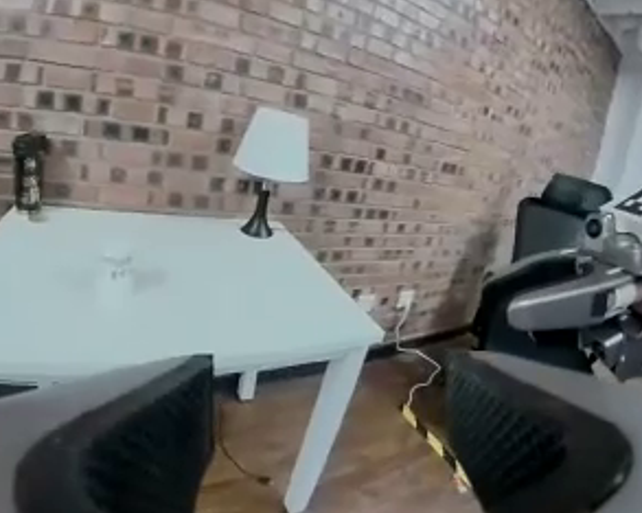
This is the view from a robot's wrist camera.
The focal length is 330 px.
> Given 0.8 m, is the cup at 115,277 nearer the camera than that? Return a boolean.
true
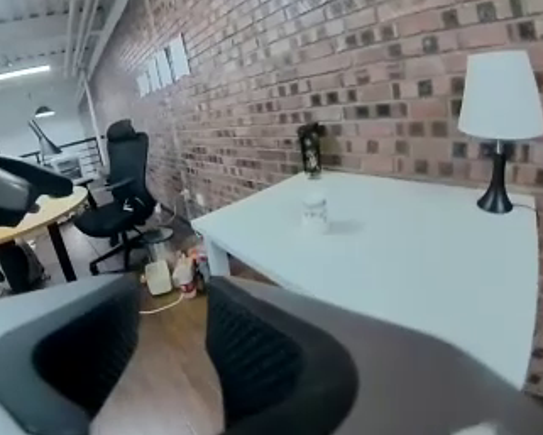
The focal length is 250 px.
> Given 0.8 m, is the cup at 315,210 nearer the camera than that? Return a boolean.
true
